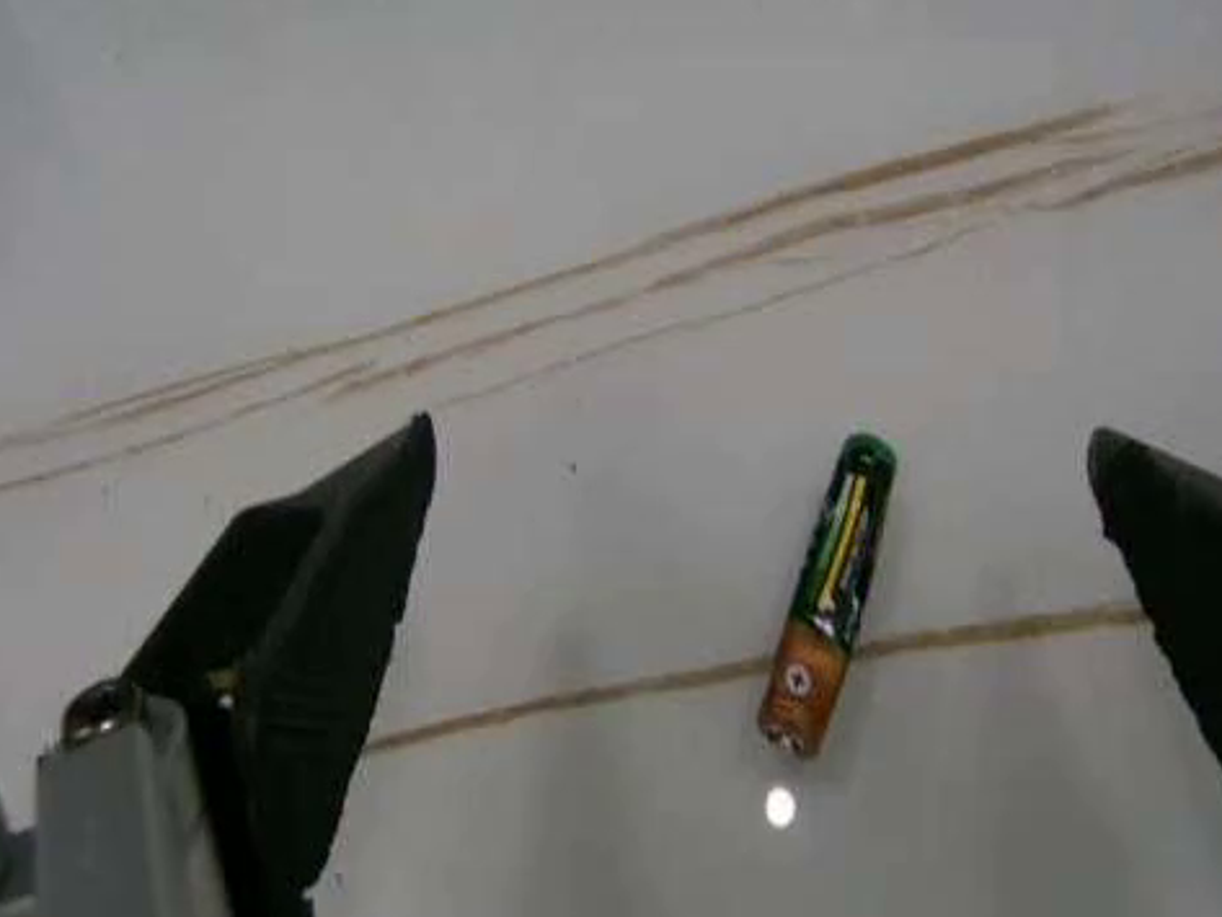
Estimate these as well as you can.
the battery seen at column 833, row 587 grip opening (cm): 1.1
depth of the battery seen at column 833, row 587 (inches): 5.3
